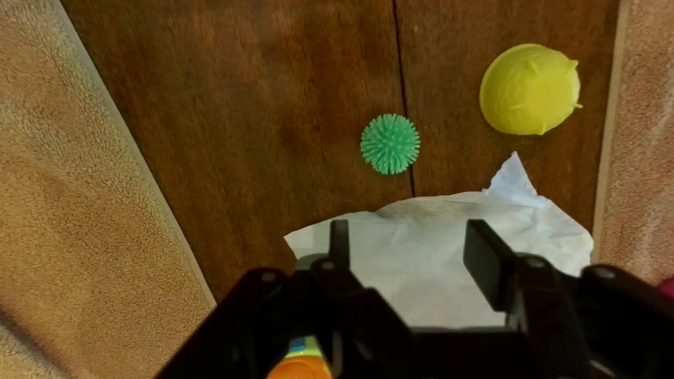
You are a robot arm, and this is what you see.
Need depth of the green ball at pixel <390, 143> from the camera. [metres]
Close to 0.268 m.
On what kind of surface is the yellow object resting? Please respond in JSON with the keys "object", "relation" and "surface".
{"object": "yellow object", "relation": "on", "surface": "brown wooden surface"}
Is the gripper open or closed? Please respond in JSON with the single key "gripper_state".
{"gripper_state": "open"}
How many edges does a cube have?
A cube has twelve edges.
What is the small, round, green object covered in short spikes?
A spiky ball
Quick one: the point at <515, 19> nearer the lens than the point at <303, 256>? (yes/no)
Yes.
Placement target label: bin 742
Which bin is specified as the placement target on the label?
Bin 742
